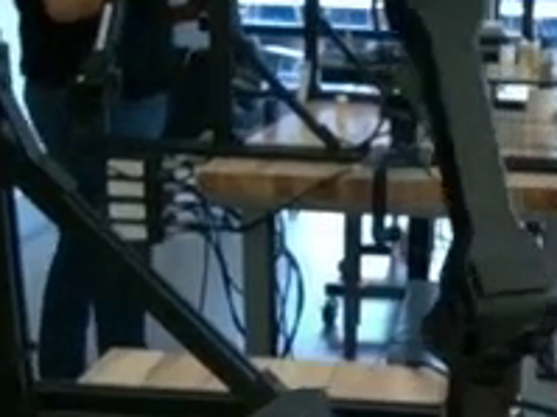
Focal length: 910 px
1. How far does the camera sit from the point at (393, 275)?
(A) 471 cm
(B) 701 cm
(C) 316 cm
(C) 316 cm
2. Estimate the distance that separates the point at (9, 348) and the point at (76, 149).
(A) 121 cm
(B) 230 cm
(A) 121 cm
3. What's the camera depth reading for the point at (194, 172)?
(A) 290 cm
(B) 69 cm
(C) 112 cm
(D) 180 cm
(D) 180 cm
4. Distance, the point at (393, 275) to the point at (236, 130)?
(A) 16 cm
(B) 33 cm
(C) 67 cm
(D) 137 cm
(D) 137 cm
